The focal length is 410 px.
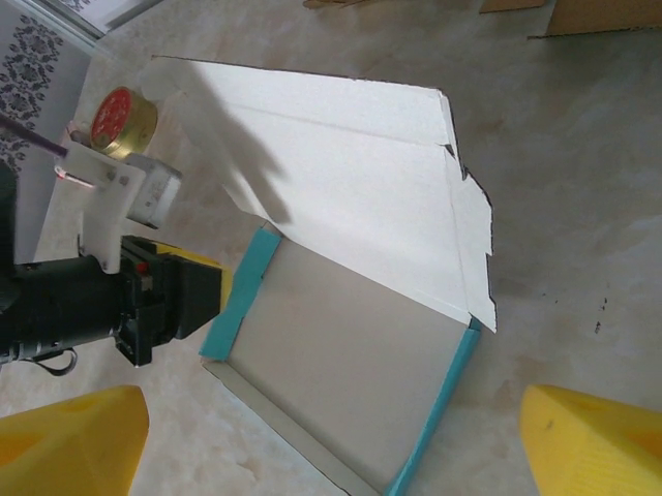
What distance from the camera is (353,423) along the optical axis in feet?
0.968

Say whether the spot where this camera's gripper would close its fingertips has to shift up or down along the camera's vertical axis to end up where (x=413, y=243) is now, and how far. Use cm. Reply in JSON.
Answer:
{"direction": "up", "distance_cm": 4.0}

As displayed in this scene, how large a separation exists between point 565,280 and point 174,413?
14.20 inches

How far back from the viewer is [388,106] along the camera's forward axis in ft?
0.515

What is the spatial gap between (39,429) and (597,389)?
10.06 inches

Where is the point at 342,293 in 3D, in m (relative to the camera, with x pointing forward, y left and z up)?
(0.329, -0.009, -0.033)

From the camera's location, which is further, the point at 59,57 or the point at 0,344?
the point at 59,57

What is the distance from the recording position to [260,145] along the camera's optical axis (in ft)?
0.819

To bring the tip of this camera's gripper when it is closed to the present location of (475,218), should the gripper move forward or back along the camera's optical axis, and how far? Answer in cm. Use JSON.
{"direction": "forward", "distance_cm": 7.4}

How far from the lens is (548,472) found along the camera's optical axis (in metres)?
0.083

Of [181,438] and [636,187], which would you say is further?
[181,438]

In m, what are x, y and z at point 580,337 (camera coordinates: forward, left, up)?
(0.235, -0.145, -0.050)

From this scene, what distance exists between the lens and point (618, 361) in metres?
0.222

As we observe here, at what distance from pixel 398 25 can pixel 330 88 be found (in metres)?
0.253

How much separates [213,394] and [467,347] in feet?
0.779

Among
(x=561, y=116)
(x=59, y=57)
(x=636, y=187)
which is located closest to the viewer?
(x=636, y=187)

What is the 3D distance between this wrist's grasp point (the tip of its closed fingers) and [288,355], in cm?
25.6

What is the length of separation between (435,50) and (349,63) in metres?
0.088

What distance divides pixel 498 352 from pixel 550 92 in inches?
7.22

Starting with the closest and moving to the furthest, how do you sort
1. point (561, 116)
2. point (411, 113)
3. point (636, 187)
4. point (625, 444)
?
1. point (625, 444)
2. point (411, 113)
3. point (636, 187)
4. point (561, 116)

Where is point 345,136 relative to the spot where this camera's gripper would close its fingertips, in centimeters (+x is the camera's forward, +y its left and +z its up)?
(9.6, -0.6, 8.9)

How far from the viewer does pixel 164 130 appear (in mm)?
543

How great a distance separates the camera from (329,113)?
18.3 cm

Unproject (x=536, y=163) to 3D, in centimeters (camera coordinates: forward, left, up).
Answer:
(27.4, -13.9, 6.0)

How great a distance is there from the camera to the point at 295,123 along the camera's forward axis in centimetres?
20.7

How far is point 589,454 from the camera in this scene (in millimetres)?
70

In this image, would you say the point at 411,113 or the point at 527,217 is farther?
the point at 527,217
